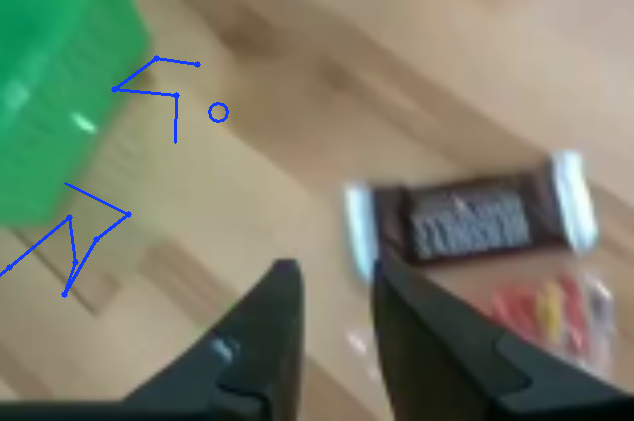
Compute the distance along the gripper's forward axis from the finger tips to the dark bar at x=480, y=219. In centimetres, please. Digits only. 6.6
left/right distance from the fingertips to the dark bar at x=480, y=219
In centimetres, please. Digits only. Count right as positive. +4.7
